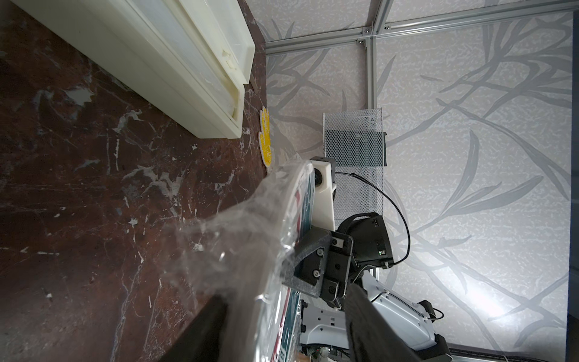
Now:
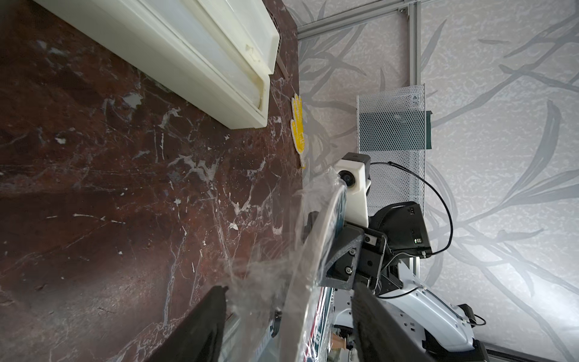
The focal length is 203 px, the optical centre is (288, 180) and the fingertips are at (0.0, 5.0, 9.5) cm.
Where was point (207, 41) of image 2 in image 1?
[182, 38]
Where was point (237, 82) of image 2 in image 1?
[212, 87]
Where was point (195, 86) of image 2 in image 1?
[164, 87]
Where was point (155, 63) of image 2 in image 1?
[116, 54]
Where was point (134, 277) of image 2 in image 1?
[67, 327]
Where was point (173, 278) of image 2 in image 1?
[123, 319]
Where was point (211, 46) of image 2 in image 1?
[187, 45]
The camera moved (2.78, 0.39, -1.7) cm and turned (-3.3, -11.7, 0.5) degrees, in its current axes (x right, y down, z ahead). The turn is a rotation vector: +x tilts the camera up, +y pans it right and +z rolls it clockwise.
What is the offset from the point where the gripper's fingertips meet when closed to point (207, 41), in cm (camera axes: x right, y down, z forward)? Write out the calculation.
Match in image 1: (182, 38)
Lens distortion: small
Without the rotation = (182, 38) rotated by (3.3, 11.7, -0.5) degrees = (226, 33)
Shift in x = 226 − 207 = 19 px
Pixels from centre = 226 − 288 = -62 px
Depth = (focal length × move right − pixels from centre × move ahead) / shift = (203 × 2.78 − (-62) × (-1.7)) / 19 = (564.34 − 105.4) / 19 = 458.94 / 19 = 24.2 cm
Right of the camera ≈ -9.7 cm
Down from the camera ≈ -15.6 cm
Offset = (right, down, depth) − fingertips = (-9.7, -15.6, 24.2) − (0.0, 5.0, 9.5) = (-9.7, -20.6, 14.7) cm
Between the fingers? no
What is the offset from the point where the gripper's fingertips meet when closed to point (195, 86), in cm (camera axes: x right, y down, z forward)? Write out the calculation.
Match in image 1: (164, 87)
Lens distortion: small
Without the rotation = (164, 87) rotated by (3.3, 11.7, -0.5) degrees = (212, 83)
Shift in x = 212 − 195 = 17 px
Pixels from centre = 212 − 288 = -76 px
Depth = (focal length × move right − pixels from centre × move ahead) / shift = (203 × 2.78 − (-76) × (-1.7)) / 17 = (564.34 − 129.2) / 17 = 435.14 / 17 = 25.6 cm
Right of the camera ≈ -11.7 cm
Down from the camera ≈ -11.0 cm
Offset = (right, down, depth) − fingertips = (-11.7, -11.0, 25.6) − (0.0, 5.0, 9.5) = (-11.7, -16.0, 16.1) cm
Between the fingers? no
